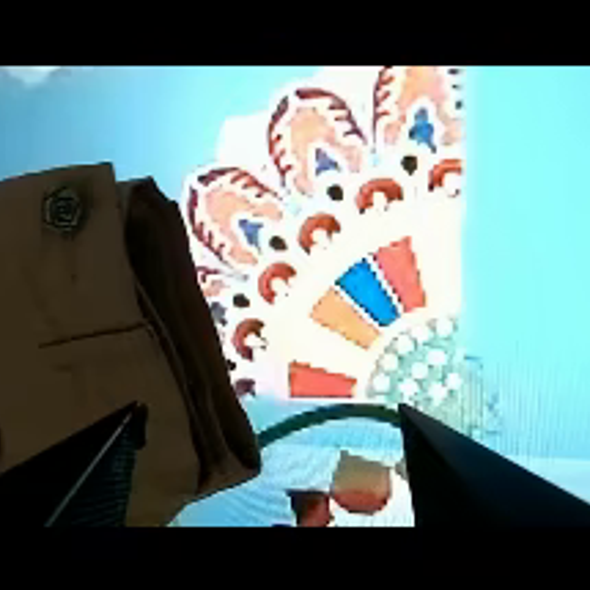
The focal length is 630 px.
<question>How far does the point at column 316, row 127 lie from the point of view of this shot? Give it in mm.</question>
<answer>272mm</answer>
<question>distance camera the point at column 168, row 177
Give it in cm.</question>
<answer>28.6cm</answer>
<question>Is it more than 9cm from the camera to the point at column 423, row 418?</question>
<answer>yes</answer>
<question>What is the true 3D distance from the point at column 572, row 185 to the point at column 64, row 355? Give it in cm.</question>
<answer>22.2cm</answer>
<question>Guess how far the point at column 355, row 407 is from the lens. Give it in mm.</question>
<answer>286mm</answer>
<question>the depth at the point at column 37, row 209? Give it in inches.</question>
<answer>10.3in</answer>
